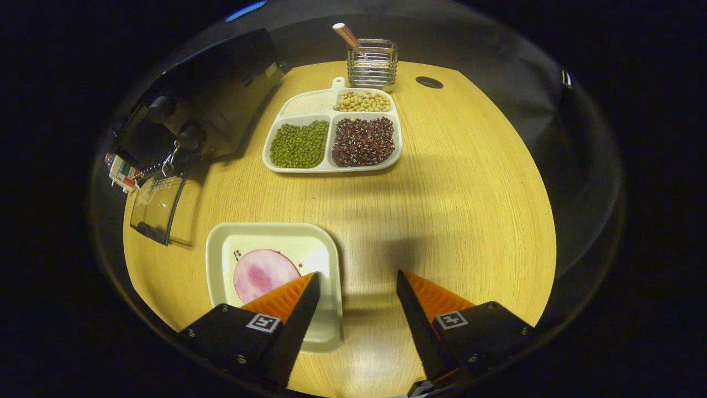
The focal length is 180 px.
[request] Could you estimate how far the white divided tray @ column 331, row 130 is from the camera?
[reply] Around 18.0 centimeters.
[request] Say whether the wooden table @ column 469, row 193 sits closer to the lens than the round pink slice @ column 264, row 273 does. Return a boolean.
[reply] False
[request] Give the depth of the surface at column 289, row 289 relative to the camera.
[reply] The depth is 11.2 centimeters.
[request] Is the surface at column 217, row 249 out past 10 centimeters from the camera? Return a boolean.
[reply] True
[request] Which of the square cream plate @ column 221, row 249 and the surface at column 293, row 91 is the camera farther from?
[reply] I'd go with the surface at column 293, row 91.
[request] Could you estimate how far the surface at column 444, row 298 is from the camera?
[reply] It's about 8.9 centimeters away.
